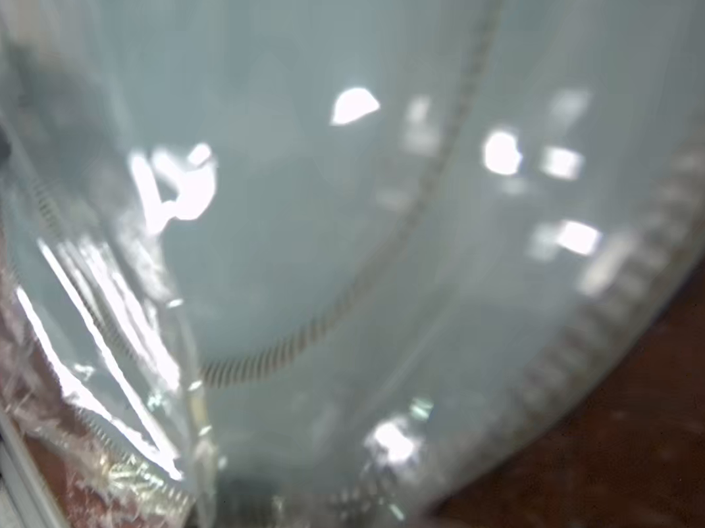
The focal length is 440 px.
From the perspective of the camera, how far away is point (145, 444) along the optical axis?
0.415 feet

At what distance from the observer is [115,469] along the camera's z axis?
0.16 m

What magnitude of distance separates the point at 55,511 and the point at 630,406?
10.08 inches

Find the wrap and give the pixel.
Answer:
(118, 285)

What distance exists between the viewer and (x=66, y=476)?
0.636 ft

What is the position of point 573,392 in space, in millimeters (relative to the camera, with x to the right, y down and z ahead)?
(31, 18, 74)

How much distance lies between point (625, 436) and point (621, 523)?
1.2 cm

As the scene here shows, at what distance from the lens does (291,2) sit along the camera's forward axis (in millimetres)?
71

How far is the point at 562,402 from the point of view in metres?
0.07

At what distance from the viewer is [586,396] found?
0.07m

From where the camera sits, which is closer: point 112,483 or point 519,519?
point 519,519

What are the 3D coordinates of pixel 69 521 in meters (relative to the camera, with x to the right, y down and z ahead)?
(-0.140, 0.121, 0.196)

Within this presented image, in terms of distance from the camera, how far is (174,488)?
128mm

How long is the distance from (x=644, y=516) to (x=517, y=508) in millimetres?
17

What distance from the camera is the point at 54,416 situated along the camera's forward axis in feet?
0.64
